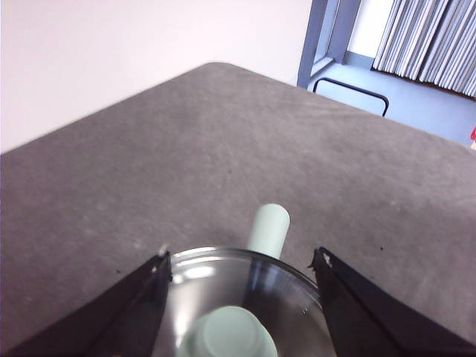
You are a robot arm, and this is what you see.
Looking at the image, is the stubby mint-green handle near column 270, row 228 situated on the gripper's left or right? -> Right
Quick one: depth of the stubby mint-green handle near column 270, row 228? No need to be exact. -> 291 millimetres
